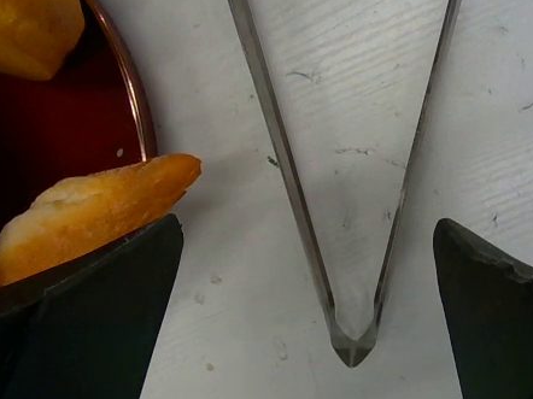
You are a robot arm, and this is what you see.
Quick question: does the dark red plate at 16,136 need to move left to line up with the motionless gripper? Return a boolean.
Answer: false
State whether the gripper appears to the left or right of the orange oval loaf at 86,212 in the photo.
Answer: right
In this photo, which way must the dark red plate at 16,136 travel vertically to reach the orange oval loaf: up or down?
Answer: down
